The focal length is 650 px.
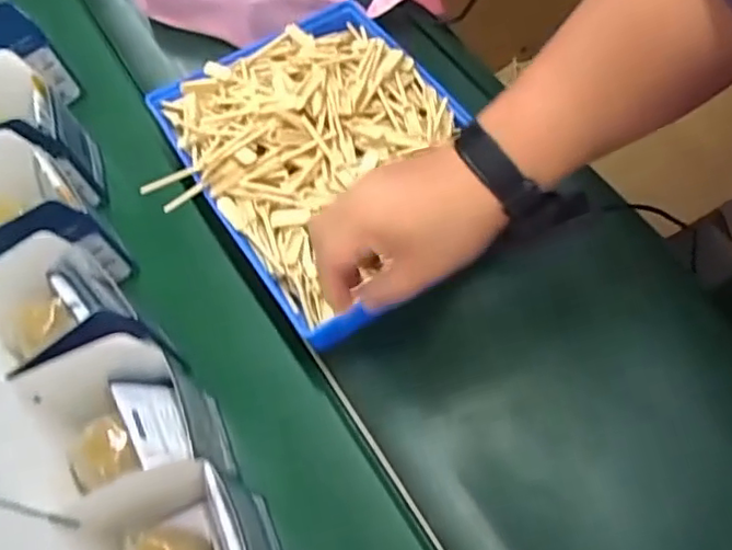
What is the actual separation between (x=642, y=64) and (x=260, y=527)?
0.384 m

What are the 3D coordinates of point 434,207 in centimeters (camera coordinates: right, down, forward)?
(4.4, -4.2, 39.6)

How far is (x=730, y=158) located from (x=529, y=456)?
57.7 cm

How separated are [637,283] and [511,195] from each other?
0.804ft

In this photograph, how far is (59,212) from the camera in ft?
1.681

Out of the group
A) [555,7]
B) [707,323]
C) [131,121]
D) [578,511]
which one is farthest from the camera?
[555,7]

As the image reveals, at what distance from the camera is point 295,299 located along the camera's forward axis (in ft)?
1.796

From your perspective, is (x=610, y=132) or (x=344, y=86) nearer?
(x=610, y=132)

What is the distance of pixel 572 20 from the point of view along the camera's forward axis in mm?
366

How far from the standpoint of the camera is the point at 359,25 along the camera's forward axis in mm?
673

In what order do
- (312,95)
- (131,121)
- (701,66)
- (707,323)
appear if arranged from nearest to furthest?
(701,66) < (707,323) < (312,95) < (131,121)

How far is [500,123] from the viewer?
38.0 centimetres

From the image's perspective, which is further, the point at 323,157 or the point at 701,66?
the point at 323,157

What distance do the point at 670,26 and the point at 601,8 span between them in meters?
0.041

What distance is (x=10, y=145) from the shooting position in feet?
1.803

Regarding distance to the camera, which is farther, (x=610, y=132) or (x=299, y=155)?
(x=299, y=155)

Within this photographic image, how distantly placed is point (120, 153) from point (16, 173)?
0.350m

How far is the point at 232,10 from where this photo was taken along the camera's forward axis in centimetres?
71.4

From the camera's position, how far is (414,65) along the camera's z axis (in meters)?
0.621

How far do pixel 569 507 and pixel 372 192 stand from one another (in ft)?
0.893

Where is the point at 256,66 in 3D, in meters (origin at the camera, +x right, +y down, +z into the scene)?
(-0.104, -0.208, 0.662)

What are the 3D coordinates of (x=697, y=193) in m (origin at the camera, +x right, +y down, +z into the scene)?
(0.456, -0.113, 0.830)

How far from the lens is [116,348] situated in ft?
1.458
